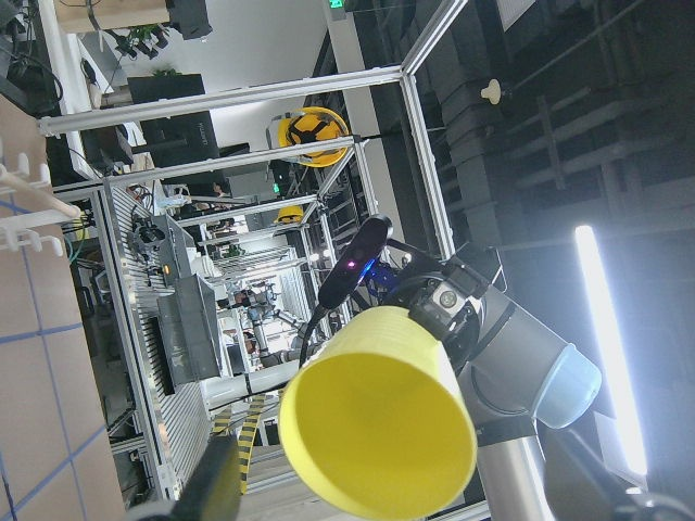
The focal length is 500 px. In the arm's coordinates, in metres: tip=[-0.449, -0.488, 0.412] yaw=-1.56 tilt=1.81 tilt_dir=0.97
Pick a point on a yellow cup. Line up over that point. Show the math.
Yellow cup: pixel (377, 433)
Where the gripper would land: left of the picture
Gap right in the picture ~ -0.086 m, ignoring height (the point only appears right of the landing spot because of the viewpoint)
Gap up in the picture ~ 0.144 m
Picture right, in the arm's axes = (cos(yaw), sin(yaw)) = (cos(-1.56), sin(-1.56)) = (0.011, -1.000)
Picture up, in the arm's axes = (-sin(yaw), cos(yaw)) = (1.000, 0.011)
Move = gap right * picture right + gap up * picture up = -0.086 * (0.011, -1.000) + 0.144 * (1.000, 0.011) = (0.143, 0.088) m
New position = tip + move = (-0.449, -0.488) + (0.143, 0.088) = (-0.306, -0.400) m
Length of the move = sqrt(0.143**2 + 0.088**2) = 0.168 m
Lined up before the move (within 0.02 m)? 0.168 >= 0.02, so no
